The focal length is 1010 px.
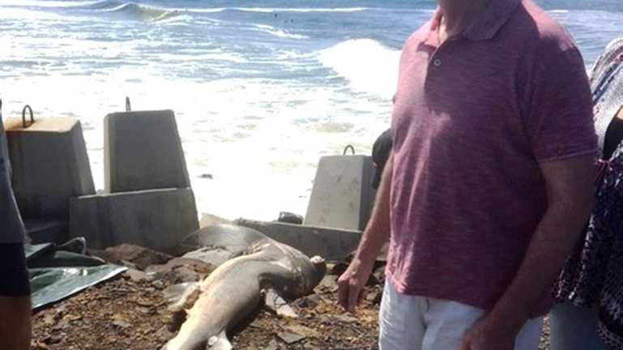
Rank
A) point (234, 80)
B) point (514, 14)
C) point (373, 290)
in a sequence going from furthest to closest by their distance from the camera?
point (234, 80) > point (373, 290) > point (514, 14)

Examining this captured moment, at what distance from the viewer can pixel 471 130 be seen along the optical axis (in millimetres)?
2553

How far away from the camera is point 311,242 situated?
27.9 ft

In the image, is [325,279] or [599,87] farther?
[325,279]

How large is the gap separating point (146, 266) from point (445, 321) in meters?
4.98

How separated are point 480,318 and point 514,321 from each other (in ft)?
0.42

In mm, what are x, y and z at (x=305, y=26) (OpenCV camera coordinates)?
(-223, -5851, 39562)

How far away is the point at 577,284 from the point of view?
2.96 m

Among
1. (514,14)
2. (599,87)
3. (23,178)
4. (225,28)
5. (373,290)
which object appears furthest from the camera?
(225,28)

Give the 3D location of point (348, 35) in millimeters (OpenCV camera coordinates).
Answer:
(1307, -4901, 35250)

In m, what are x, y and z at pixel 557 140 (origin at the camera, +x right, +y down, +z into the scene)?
(0.59, -0.08, 2.42)

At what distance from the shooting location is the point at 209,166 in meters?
13.1

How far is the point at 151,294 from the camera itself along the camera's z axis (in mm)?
6234

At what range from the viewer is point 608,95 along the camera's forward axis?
2994 millimetres

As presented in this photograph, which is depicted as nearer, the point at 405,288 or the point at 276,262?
the point at 405,288

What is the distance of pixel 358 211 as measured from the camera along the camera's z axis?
844 centimetres

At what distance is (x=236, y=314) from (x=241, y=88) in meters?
15.5

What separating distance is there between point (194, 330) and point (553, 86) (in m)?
3.29

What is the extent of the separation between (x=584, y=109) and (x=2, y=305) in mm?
1472

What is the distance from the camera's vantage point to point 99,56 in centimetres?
2603

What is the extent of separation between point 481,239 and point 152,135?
5966mm

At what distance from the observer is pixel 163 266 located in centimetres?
730
